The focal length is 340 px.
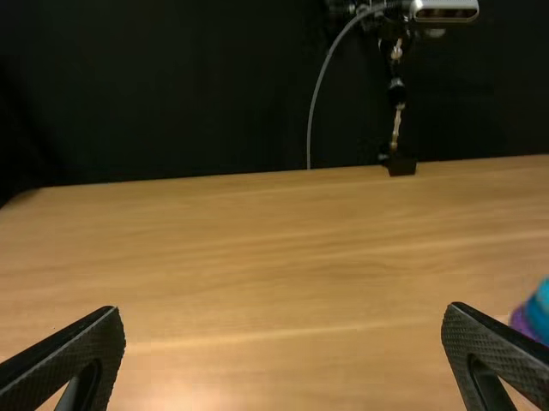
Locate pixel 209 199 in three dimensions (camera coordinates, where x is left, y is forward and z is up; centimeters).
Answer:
(11.0, 54.6, 0.8)

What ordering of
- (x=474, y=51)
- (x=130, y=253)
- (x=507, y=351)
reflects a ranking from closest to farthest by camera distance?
1. (x=507, y=351)
2. (x=130, y=253)
3. (x=474, y=51)

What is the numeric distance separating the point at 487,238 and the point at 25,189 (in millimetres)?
755

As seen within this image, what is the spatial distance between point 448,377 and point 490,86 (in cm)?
62.7

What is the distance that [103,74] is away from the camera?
1.989 feet

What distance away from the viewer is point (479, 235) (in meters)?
0.44

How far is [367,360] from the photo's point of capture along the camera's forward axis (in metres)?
0.30

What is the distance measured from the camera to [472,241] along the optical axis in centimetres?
43.3

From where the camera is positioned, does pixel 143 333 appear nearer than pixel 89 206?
Yes

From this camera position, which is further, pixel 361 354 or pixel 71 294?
pixel 71 294

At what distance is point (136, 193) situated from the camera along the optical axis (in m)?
0.57

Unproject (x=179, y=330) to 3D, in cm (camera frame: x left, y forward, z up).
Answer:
(9.7, 33.1, -12.6)

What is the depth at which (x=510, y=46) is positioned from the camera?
642 millimetres

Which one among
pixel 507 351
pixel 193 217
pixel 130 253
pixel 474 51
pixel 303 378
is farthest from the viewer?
pixel 474 51

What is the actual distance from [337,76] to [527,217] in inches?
15.61

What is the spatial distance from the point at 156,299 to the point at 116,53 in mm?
461

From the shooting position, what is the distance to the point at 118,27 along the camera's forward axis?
0.57 m

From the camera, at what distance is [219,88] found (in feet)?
2.10

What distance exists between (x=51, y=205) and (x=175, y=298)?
0.33 m

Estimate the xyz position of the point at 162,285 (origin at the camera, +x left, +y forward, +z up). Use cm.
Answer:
(13.2, 38.4, -9.4)

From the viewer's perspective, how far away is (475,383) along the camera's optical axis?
6.7 centimetres

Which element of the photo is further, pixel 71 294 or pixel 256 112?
pixel 256 112

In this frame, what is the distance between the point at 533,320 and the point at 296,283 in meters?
0.22
